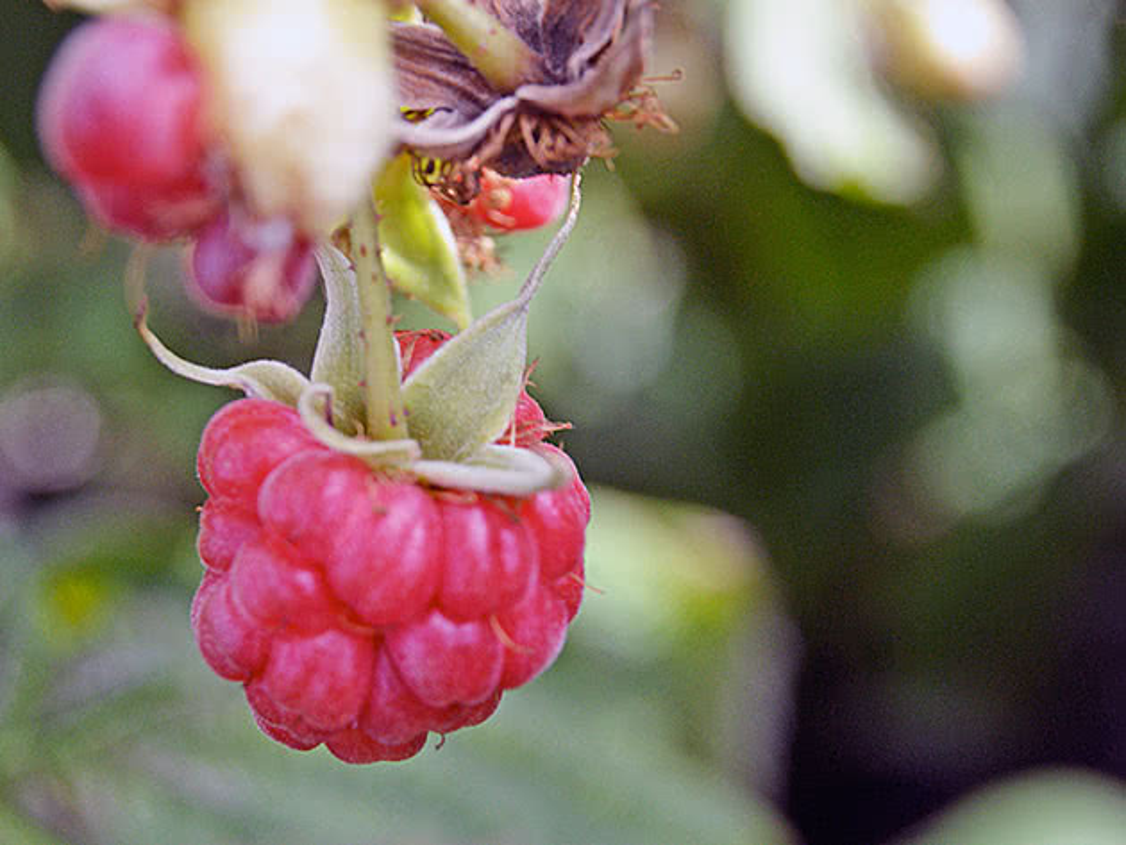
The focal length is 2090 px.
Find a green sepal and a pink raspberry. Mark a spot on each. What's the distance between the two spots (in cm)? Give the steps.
Green sepal: pixel (478, 372), depth ~ 9.3 cm
Pink raspberry: pixel (374, 586), depth ~ 8.8 cm
Difference across the image ~ 1.0 cm
Depth difference = 9.3 - 8.8 = 0.5 cm
Straight-line distance = sqrt(difference across the image**2 + depth difference**2) = sqrt(1.0**2 + 0.5**2) = 1.1 cm
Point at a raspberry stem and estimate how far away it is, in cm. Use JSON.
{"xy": [376, 331], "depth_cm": 8.5}
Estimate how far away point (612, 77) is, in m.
0.086
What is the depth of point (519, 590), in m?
0.091
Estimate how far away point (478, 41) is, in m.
0.086
